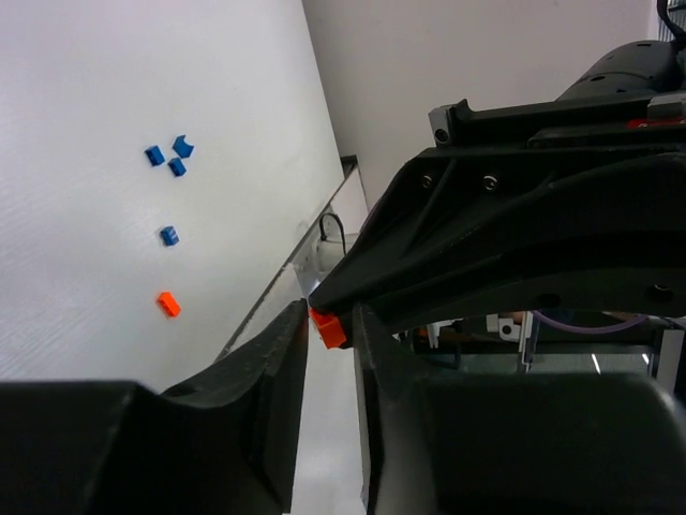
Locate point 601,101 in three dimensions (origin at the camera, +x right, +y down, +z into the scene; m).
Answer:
(0.086, -0.053, 0.140)

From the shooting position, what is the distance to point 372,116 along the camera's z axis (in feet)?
2.865

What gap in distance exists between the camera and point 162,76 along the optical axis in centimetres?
39.9

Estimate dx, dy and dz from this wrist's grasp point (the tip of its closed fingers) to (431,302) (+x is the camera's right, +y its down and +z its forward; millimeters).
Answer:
(37, -3, 2)

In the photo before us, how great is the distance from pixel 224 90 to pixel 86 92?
19.5 cm

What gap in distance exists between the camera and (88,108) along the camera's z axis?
1.054 feet

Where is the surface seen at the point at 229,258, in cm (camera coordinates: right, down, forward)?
(-13.5, 0.0, 48.3)

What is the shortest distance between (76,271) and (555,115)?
31.8 centimetres

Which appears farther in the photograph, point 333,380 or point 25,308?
point 333,380

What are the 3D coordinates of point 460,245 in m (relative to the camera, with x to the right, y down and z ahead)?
(0.037, -0.004, 0.139)

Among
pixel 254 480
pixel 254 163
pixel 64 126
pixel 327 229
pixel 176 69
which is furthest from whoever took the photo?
pixel 327 229

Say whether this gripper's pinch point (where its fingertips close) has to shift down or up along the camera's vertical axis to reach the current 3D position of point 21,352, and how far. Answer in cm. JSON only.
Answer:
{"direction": "down", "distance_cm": 4.2}

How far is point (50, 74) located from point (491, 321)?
103.1 centimetres

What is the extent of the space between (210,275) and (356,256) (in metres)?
0.321

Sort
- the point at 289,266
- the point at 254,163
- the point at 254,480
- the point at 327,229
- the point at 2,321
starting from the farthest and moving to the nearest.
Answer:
1. the point at 327,229
2. the point at 289,266
3. the point at 254,163
4. the point at 2,321
5. the point at 254,480

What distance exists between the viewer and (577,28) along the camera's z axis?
703 mm

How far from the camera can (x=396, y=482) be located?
0.211ft

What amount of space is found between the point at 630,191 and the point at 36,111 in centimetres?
34.6

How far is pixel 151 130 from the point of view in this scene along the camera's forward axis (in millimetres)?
381

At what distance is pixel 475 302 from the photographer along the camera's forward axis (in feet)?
0.491

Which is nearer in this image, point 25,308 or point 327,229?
point 25,308

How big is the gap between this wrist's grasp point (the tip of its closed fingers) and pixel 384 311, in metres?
0.021

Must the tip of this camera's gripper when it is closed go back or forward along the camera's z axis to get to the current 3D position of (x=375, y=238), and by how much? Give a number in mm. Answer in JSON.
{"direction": "forward", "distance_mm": 21}

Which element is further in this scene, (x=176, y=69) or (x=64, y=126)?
(x=176, y=69)

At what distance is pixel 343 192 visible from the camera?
33.50 inches

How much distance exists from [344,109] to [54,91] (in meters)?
0.648

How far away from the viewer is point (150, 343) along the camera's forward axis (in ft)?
1.194
